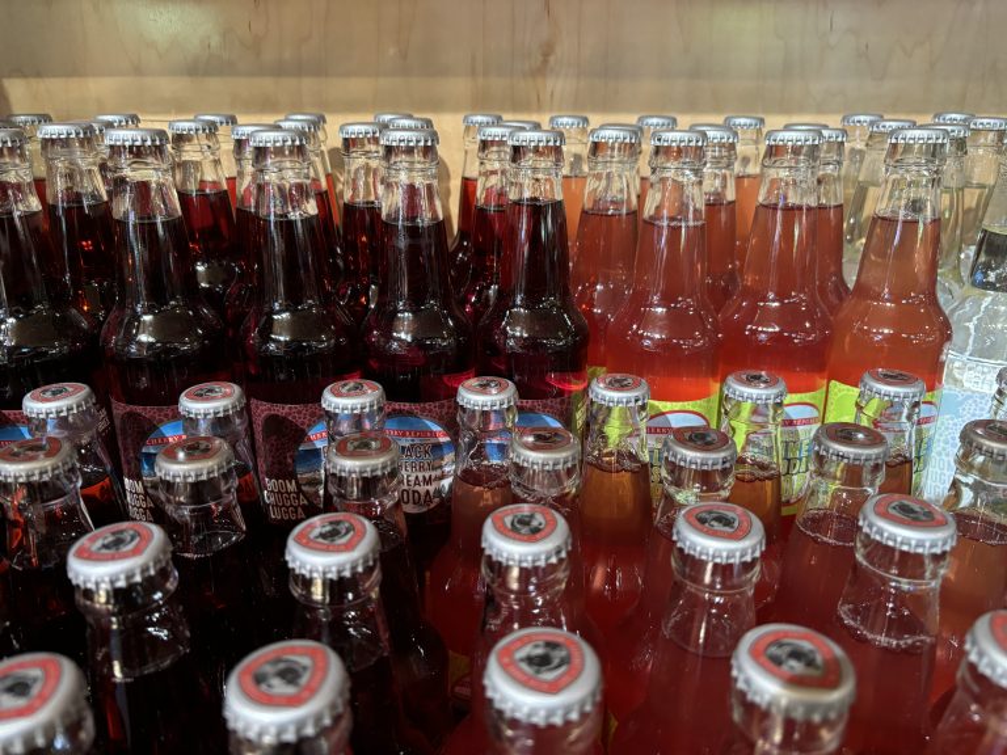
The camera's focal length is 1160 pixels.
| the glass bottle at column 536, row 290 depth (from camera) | 20.5 in |
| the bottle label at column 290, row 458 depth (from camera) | 19.6 in |
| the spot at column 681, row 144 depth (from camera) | 20.3 in |
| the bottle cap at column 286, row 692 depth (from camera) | 12.7 in |
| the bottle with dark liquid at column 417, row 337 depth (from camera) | 19.8 in |
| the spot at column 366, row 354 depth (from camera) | 20.2 in |
